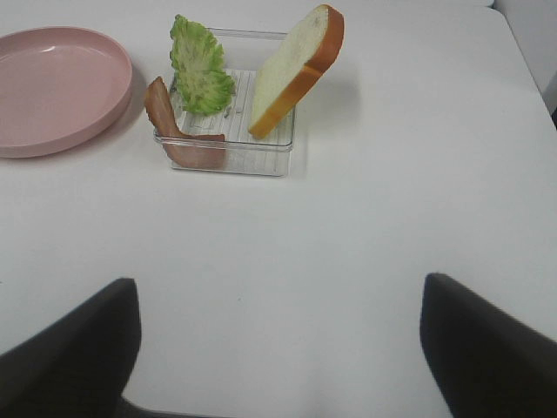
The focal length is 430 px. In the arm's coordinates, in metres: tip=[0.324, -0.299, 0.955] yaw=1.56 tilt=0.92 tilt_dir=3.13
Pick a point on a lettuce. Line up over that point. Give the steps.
Lettuce: at (201, 65)
Going straight down, the gripper lands at: (269, 403)
Error right in the image ≈ -0.079 m
Error up in the image ≈ 0.354 m
Image right, in the arm's axes = (cos(yaw), sin(yaw)) = (cos(1.56), sin(1.56)) = (0.011, 1.000)
Image up, in the arm's axes = (-sin(yaw), cos(yaw)) = (-1.000, 0.011)
Move = error right × image right + error up × image up = -0.079 × (0.011, 1.000) + 0.354 × (-1.000, 0.011) = (-0.355, -0.075) m
Target = tip + move = (0.324, -0.299) + (-0.355, -0.075) = (-0.031, -0.374) m
Distance to move = √((-0.355)² + (-0.075)²) = 0.363 m
Already lined up (within 0.02 m)? 0.363 ≥ 0.02, so no
